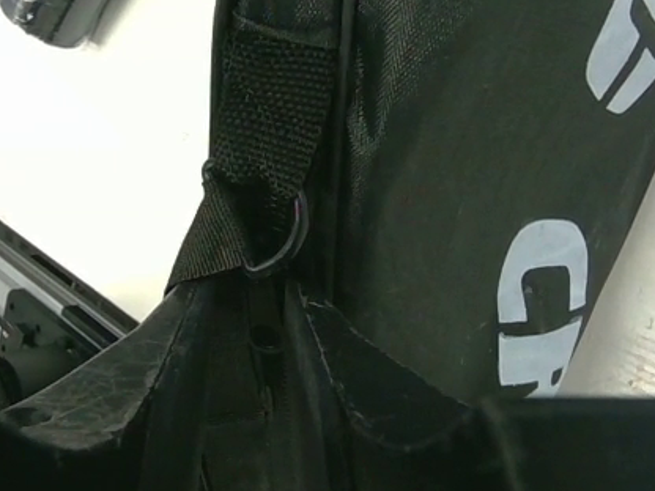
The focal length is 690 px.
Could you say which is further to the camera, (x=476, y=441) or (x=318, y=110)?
(x=318, y=110)

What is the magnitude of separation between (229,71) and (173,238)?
1.109ft

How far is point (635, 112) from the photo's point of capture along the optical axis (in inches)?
8.18

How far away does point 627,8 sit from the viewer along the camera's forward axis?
16.5 centimetres

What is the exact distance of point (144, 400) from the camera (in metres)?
0.080

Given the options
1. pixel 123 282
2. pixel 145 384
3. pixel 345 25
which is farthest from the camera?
pixel 123 282

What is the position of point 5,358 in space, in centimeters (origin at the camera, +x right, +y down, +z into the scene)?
(-23.1, 8.1, 47.4)

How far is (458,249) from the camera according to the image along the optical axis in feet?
0.552

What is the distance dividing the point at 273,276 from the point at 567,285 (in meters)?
0.134

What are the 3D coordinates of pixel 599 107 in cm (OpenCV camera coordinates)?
(7.1, -3.7, 18.5)

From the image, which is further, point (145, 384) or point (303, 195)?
point (303, 195)

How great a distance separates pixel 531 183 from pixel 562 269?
5.5cm

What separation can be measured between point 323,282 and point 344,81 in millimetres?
40

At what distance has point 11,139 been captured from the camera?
54.6 centimetres

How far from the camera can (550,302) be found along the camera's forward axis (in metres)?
0.227

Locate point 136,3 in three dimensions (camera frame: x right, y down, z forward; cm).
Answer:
(-13.3, -16.8, 45.5)

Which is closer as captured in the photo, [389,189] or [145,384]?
[145,384]

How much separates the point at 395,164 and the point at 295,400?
49mm

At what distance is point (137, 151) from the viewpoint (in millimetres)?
461

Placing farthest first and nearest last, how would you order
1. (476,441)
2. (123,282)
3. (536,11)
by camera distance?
(123,282) > (536,11) > (476,441)

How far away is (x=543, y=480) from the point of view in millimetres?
33

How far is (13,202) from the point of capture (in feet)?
1.808
